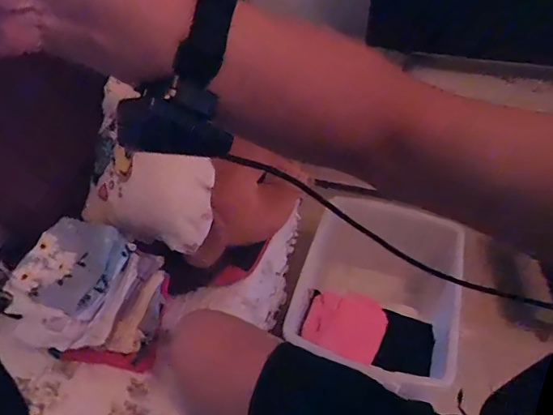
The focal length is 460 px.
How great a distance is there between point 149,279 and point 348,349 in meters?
0.605

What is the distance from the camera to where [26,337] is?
0.781 meters

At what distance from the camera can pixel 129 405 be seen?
755 mm

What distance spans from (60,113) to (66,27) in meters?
0.558

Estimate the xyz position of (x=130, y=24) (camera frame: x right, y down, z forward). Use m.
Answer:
(-0.086, -0.108, 0.271)

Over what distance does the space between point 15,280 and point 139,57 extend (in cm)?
65.3

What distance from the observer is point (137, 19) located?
270 mm

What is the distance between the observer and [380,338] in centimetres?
116.6

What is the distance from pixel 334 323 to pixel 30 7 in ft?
3.529

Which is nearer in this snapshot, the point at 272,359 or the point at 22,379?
the point at 272,359

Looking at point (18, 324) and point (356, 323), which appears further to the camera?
point (356, 323)

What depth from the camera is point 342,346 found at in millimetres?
1182

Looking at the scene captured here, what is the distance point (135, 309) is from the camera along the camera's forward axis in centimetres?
77.9

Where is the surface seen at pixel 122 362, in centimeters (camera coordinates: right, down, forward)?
(-26.9, 27.1, 80.2)

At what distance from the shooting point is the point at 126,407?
752 mm

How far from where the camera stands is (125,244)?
78.6 cm

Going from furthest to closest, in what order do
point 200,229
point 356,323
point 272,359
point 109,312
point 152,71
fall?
1. point 356,323
2. point 200,229
3. point 109,312
4. point 272,359
5. point 152,71

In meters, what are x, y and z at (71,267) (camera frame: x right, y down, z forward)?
(-0.351, 0.103, 0.787)

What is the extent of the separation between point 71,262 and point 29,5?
25.46 inches

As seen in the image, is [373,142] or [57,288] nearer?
[373,142]

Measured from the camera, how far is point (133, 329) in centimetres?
77.1

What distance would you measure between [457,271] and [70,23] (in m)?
1.154

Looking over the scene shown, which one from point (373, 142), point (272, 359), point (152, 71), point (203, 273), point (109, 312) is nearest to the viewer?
point (152, 71)
